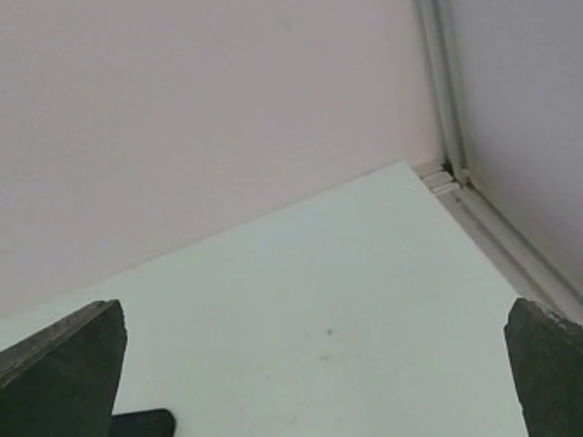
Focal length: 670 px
Q: What is the distance between the camera and the surface at x=165, y=296?
a: 114.5 cm
b: 74.4 cm
A: b
Q: Out of the surface at x=318, y=295 and the surface at x=138, y=281, which one is the farther away?
a: the surface at x=318, y=295
b: the surface at x=138, y=281
A: b
Q: How far does the camera sit from the surface at x=191, y=300?
a: 72.4 cm
b: 137.5 cm
A: a
Q: How far is it from the surface at x=356, y=274 over to the surface at x=165, y=296?
a: 11.8 cm
b: 3.4 cm
c: 6.3 cm
d: 21.9 cm
A: d
Q: distance from camera to the surface at x=356, y=274?
a: 67.6 cm
b: 36.0 cm
A: a
